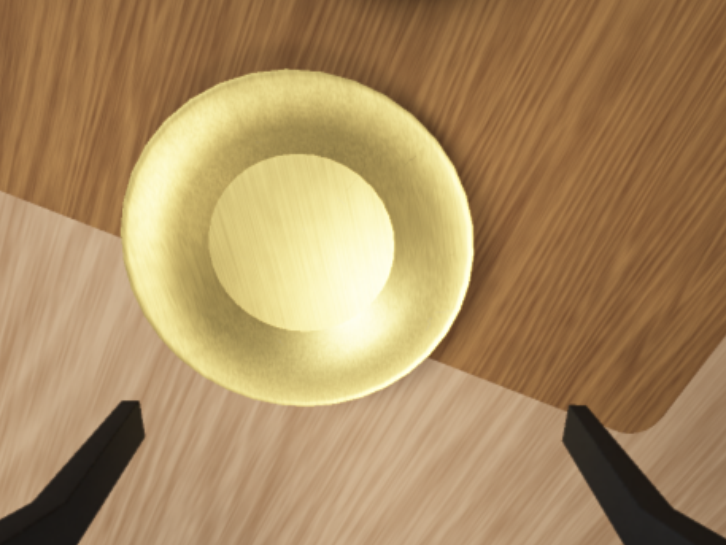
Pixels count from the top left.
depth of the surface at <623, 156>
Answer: 22.9 cm
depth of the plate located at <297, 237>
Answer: 23.6 cm
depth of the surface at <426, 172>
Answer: 21.5 cm
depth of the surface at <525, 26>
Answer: 21.0 cm
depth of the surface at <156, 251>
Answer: 22.7 cm
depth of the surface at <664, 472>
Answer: 29.4 cm
